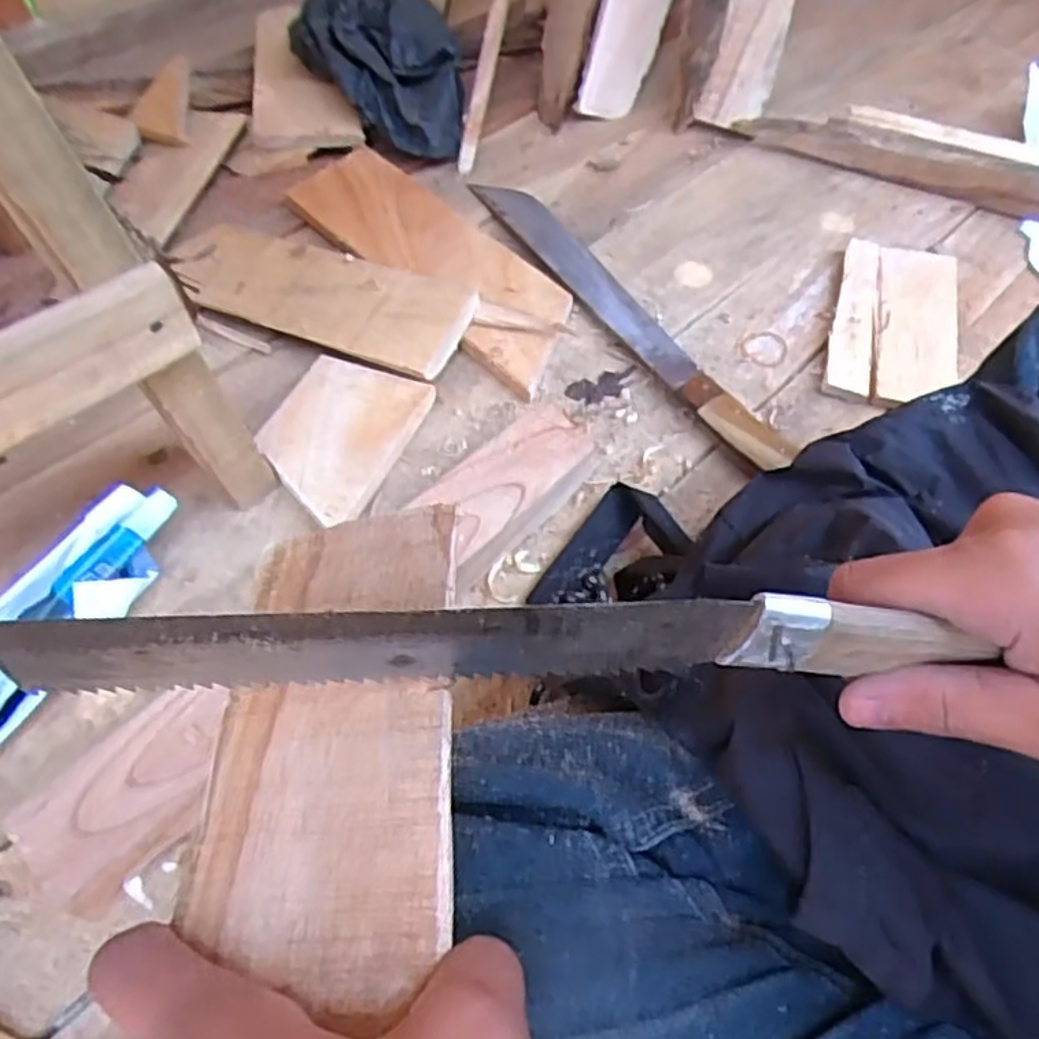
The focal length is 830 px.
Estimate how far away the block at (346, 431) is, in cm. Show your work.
Edge pixels: (424, 382), (322, 526)
Actual size ≈ 12.3 cm
Size in the image = √((424 - 322)² + (526 - 382)²) = 176 px
Depth = focal length · actual size / size in the image = 830 · 12.3 / 176 = 58.0 cm
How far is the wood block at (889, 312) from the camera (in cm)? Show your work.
Edge pixels: (887, 246), (887, 406)
Actual size ≈ 13.1 cm
Size in the image = 406 - 246 = 160 px
Depth = focal length · actual size / size in the image = 830 · 13.1 / 160 = 68.0 cm
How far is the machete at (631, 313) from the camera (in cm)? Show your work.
Edge pixels: (488, 185), (782, 467)
Actual size ≈ 32.7 cm
Size in the image = √((782 - 488)² + (467 - 185)²) = 407 px
Depth = focal length · actual size / size in the image = 830 · 32.7 / 407 = 66.7 cm
